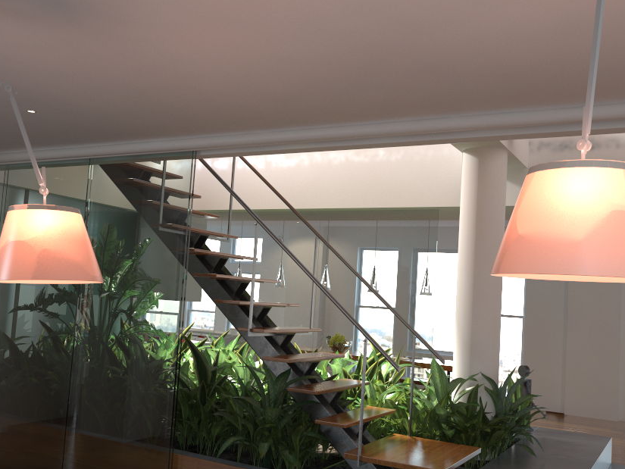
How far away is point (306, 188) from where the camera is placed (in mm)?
6558

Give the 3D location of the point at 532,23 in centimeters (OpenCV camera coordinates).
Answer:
(73, -70, 225)

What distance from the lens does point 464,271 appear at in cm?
488

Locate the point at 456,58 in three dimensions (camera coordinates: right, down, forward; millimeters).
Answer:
(554, -677, 2605)

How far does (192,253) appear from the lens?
4.72m

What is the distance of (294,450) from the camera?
399cm

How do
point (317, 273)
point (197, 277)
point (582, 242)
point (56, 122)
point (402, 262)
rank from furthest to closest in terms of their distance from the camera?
point (317, 273)
point (402, 262)
point (197, 277)
point (56, 122)
point (582, 242)

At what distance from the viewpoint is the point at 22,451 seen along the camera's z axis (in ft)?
15.5

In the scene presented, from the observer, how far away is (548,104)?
3104 millimetres

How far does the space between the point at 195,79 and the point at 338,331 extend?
3.79 m

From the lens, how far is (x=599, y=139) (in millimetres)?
5309

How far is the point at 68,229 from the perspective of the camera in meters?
2.12

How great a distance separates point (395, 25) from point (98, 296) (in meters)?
3.03

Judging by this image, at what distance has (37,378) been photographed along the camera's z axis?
15.6 ft

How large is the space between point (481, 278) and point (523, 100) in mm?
1996

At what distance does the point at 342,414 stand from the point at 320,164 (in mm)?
2953

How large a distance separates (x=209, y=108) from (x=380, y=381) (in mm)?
2745

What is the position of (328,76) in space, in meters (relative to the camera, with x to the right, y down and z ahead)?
(0.07, -0.68, 2.91)

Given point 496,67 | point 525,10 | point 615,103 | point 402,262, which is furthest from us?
point 402,262

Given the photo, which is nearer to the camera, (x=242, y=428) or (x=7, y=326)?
(x=242, y=428)

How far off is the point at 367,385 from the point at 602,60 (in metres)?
3.13

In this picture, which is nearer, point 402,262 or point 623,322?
point 402,262

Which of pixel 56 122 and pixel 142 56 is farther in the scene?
pixel 56 122
